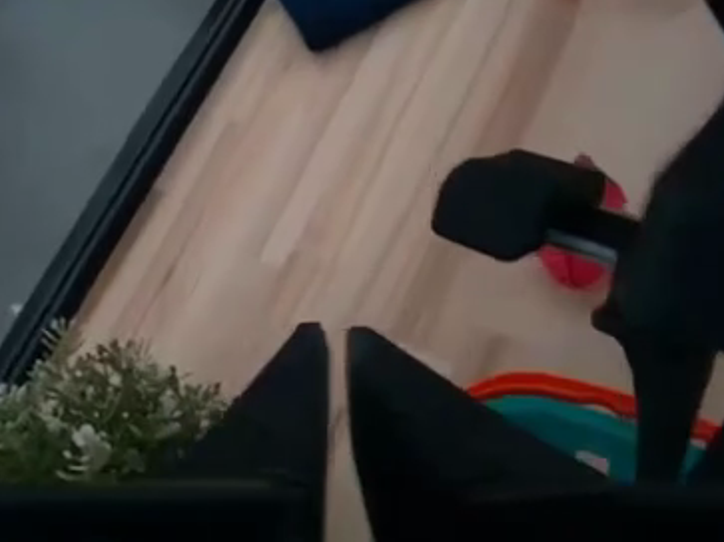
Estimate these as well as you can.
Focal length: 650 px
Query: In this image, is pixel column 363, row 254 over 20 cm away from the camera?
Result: yes
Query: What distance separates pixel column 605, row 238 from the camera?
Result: 21.1 cm from the camera.
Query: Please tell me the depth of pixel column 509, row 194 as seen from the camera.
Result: Maybe 20.5 cm.
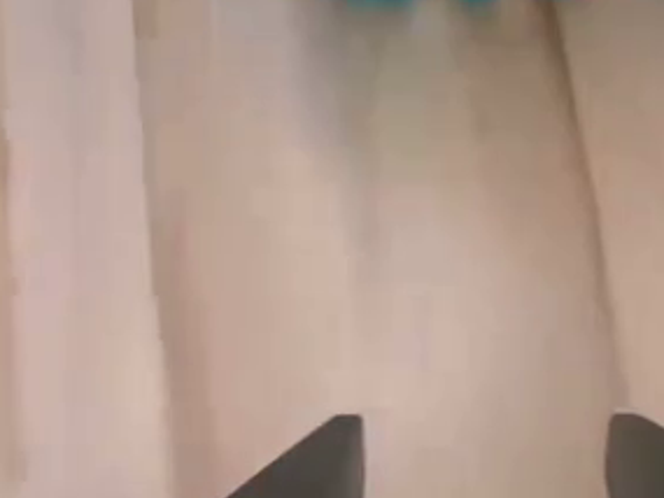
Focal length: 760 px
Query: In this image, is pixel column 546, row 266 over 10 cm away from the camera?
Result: yes
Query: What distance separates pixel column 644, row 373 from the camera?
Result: 21.2 cm from the camera.
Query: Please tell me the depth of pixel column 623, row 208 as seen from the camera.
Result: Maybe 22.5 cm.
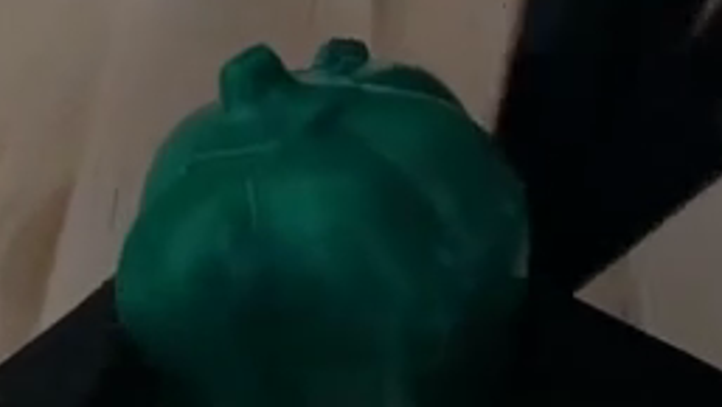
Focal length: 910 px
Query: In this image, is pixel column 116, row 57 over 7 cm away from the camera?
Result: yes
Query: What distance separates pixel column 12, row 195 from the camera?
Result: 13.5 cm from the camera.
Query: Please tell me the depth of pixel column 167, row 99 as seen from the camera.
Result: Maybe 15.0 cm.
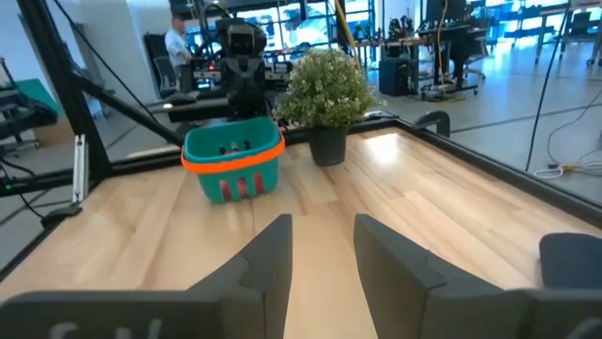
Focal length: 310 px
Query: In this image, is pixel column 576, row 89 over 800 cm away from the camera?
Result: no
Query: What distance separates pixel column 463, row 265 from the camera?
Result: 32.1 cm from the camera.
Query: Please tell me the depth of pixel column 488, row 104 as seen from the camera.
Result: Maybe 396.4 cm.
